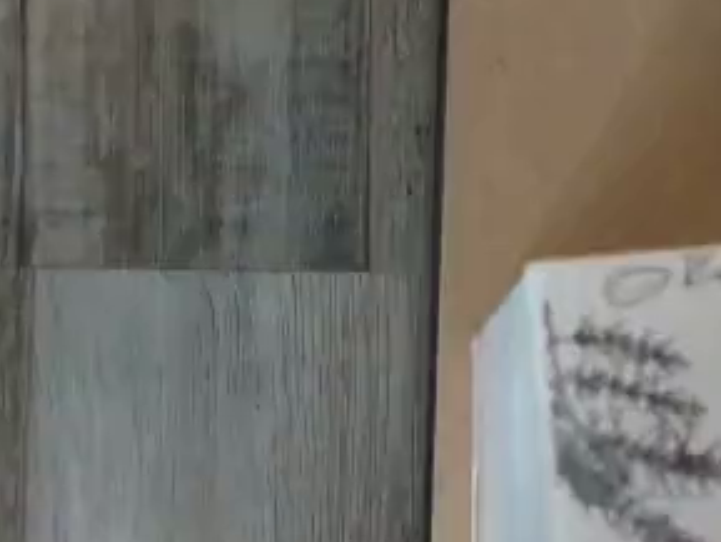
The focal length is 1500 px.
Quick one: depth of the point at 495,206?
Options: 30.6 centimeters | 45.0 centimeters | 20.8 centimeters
30.6 centimeters
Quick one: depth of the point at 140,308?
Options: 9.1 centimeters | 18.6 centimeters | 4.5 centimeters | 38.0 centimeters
38.0 centimeters
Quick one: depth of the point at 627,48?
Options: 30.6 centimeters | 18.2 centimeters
30.6 centimeters
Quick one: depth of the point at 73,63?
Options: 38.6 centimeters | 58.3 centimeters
38.6 centimeters
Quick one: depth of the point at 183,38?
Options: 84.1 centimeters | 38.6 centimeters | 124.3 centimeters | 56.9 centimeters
38.6 centimeters
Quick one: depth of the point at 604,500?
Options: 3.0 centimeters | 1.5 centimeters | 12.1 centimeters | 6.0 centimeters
12.1 centimeters
